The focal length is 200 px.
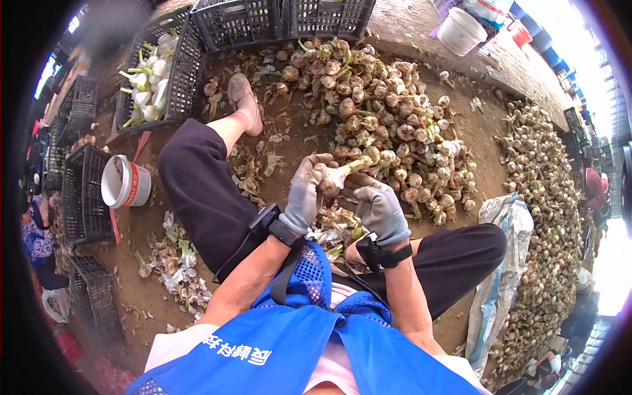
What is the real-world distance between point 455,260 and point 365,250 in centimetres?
19.9

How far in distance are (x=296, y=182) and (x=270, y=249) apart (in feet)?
0.391

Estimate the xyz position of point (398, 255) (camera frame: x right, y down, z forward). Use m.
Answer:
(0.117, 0.104, 0.322)

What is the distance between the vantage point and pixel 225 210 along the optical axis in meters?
0.314

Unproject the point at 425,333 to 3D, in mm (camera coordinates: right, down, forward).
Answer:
(162, 235, 258)

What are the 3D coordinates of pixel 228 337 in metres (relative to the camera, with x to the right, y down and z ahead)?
(-0.113, 0.159, 0.165)

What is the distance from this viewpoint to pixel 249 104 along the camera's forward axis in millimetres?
570

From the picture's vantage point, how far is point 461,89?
769 mm

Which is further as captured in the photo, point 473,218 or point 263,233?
point 473,218

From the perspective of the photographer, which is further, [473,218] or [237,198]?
[473,218]

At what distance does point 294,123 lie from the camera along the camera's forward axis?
677 millimetres

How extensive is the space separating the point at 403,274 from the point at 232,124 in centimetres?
53.0

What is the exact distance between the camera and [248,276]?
0.301m

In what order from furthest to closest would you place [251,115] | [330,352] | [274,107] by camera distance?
[274,107], [251,115], [330,352]

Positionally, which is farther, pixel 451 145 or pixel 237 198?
pixel 451 145

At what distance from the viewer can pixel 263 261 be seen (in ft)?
1.032

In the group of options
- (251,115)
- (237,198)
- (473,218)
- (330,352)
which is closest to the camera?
(330,352)

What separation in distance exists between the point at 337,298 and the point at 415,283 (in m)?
0.139

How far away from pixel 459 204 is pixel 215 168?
85.4cm

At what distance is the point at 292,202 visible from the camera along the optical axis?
0.332 meters

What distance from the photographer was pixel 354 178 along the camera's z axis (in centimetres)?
39.0

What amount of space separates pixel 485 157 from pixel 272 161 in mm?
982

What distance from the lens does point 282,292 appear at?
0.877ft
